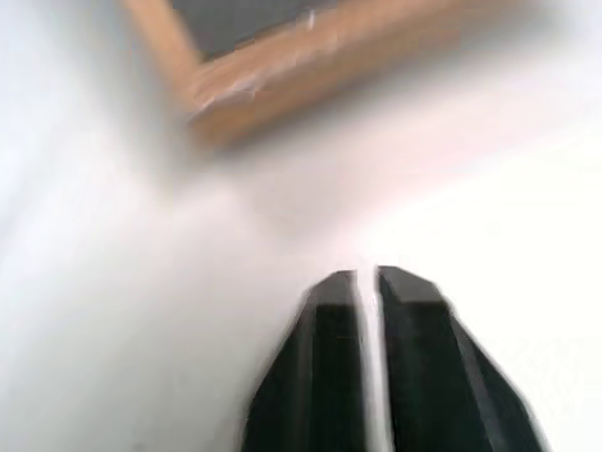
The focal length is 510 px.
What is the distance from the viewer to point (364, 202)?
0.131 metres

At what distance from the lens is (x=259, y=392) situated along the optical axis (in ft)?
0.240

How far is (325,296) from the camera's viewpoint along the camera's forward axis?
0.265ft

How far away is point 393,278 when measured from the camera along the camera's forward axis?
8.7 cm

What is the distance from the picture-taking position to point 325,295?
8.2 cm

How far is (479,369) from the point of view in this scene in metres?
0.068

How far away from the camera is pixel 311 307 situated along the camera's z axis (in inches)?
3.10

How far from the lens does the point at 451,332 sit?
72mm
